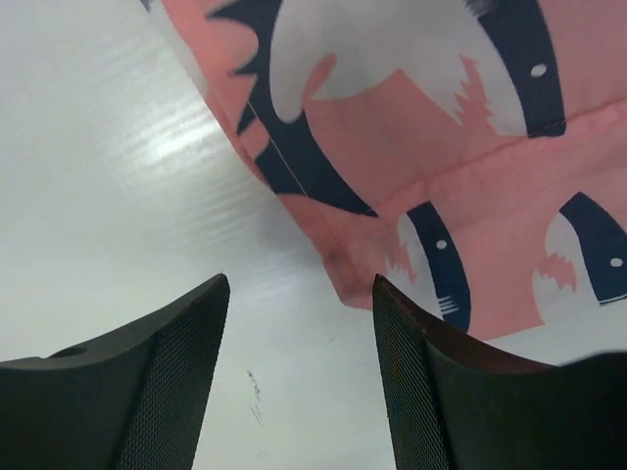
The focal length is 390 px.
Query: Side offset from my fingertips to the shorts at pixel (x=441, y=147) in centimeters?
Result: 5.3 centimeters to the right
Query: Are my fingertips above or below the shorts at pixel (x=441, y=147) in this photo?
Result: below
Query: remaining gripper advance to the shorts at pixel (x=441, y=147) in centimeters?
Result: roughly 3.5 centimeters
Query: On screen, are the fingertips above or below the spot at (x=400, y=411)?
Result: above
